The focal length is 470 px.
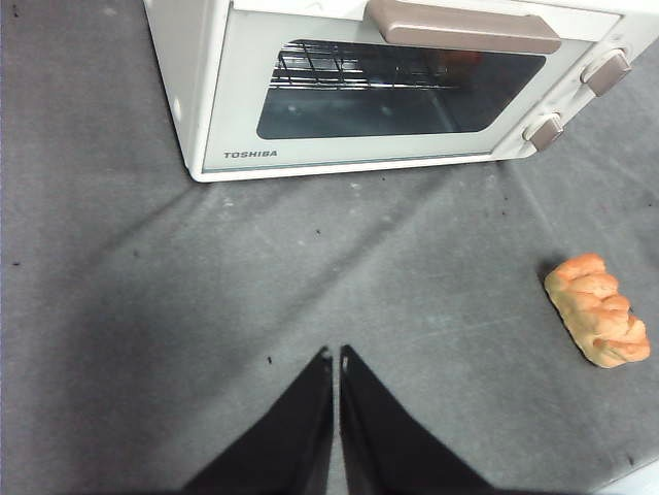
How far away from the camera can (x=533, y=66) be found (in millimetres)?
380

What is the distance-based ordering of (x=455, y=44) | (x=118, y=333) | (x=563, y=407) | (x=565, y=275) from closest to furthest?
(x=455, y=44)
(x=118, y=333)
(x=563, y=407)
(x=565, y=275)

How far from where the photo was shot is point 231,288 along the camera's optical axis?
35.0cm

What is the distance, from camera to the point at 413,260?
423mm

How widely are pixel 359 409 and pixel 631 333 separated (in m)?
0.419

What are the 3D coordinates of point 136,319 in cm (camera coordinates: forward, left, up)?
(31.6, 13.5, -4.8)

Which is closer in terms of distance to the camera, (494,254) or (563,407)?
(563,407)

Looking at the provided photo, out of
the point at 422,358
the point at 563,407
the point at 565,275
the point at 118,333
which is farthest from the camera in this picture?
the point at 565,275

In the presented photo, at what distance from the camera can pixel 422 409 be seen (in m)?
0.357

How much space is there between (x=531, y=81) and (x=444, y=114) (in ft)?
0.332

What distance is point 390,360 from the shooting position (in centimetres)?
36.8

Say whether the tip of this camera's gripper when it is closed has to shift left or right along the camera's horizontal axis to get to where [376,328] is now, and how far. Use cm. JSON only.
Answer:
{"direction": "right", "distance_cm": 3.1}

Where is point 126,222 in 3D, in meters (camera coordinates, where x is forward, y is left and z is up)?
(0.347, 0.156, 0.019)

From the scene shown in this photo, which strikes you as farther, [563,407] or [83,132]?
[563,407]

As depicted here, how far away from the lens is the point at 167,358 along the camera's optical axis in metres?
0.311

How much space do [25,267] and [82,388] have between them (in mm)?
91

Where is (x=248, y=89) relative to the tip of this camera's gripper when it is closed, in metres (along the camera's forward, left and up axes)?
(0.155, 0.054, 0.124)

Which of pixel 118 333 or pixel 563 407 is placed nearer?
pixel 118 333

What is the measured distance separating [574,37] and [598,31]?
2.1cm

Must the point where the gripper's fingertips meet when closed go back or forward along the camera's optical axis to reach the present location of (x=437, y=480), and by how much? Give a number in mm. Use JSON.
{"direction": "back", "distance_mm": 66}

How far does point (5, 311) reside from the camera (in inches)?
11.47

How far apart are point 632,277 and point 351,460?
1.771ft

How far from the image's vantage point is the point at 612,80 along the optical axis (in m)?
0.393

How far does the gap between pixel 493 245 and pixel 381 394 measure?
40.7 cm

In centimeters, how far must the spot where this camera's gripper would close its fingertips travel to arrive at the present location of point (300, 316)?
22.9

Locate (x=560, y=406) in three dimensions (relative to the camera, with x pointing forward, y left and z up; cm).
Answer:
(40.4, -19.2, -13.6)

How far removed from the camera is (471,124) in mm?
446
